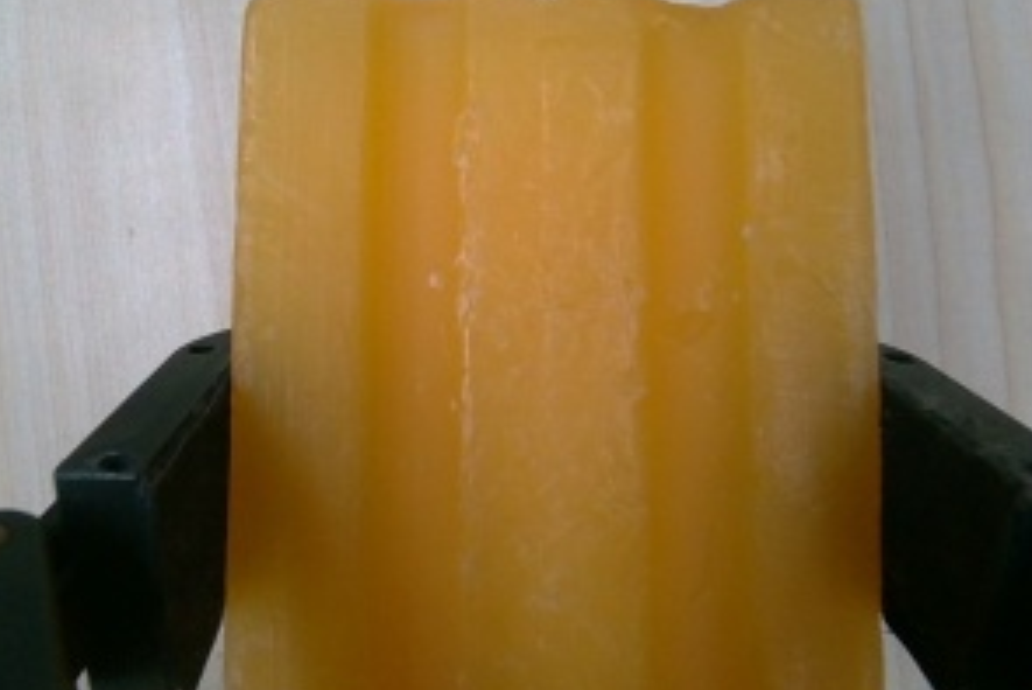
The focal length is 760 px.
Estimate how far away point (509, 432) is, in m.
0.076
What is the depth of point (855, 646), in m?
0.075
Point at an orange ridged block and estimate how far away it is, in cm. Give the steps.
Position in the image: (554, 299)
Edges: (232, 360), (876, 360)
Span in the image = 876 - 232 = 644 px
Physical span: about 6.6 cm
Distance = focal length * physical span / span in the image = 760 * 6.6 / 644 = 7.8 cm
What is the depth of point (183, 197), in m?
0.176
